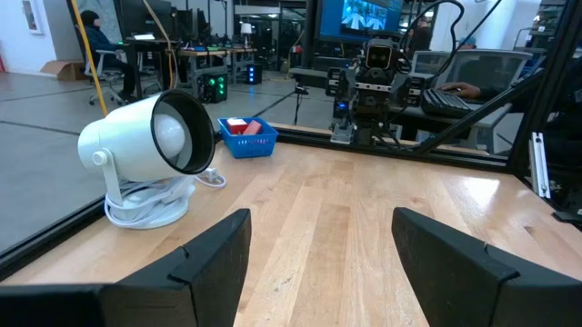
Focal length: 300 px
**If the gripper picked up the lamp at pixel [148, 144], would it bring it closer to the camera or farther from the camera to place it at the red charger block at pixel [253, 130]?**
farther

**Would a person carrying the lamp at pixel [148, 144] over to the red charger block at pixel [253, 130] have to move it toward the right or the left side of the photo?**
right

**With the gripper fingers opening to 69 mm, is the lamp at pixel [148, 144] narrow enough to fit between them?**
No.

